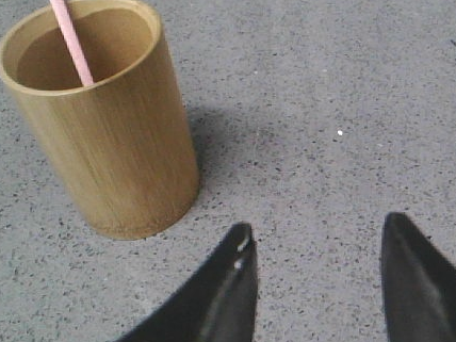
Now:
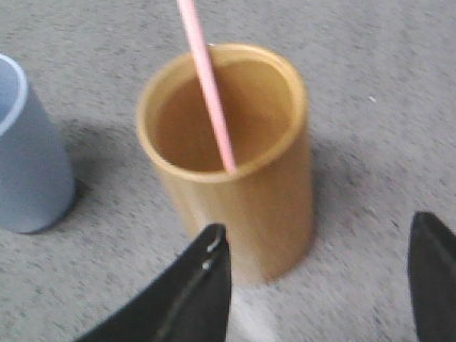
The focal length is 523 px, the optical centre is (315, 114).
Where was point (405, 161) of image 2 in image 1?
[286, 118]
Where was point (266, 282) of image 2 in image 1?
[152, 231]
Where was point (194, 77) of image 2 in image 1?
[54, 27]
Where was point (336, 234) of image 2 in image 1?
[221, 184]
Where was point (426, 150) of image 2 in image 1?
[306, 108]
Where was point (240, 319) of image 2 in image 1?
[126, 267]
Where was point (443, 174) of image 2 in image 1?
[322, 124]
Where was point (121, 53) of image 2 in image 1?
hidden
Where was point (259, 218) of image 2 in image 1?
[124, 143]
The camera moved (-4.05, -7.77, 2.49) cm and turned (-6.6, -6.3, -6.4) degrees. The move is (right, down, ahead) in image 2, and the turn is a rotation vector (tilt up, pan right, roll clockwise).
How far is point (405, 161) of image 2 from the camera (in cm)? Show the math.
In image 1: (286, 118)
Lens distortion: small
Corrected for the turn = (286, 118) rotated by (6.6, 6.3, 6.4) degrees = (347, 58)
Parallax in y = 58 − 161 = -103 px
Pixels from centre = 58 − 114 = -56 px
Depth = (focal length × move down − pixels from centre × move ahead) / parallax = (523 × (-7.77) − (-56) × 2.49) / (-103) = (-4063.71 − (-139.44)) / (-103) = -3924.27 / (-103) = 38.1 cm
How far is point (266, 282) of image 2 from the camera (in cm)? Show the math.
In image 1: (152, 231)
Lens distortion: small
Corrected for the turn = (152, 231) rotated by (6.6, 6.3, 6.4) degrees = (207, 152)
Parallax in y = 152 − 282 = -130 px
Pixels from centre = 152 − 114 = 38 px
Depth = (focal length × move down − pixels from centre × move ahead) / parallax = (523 × (-7.77) − 38 × 2.49) / (-130) = (-4063.71 − 94.62) / (-130) = -4158.33 / (-130) = 32.0 cm
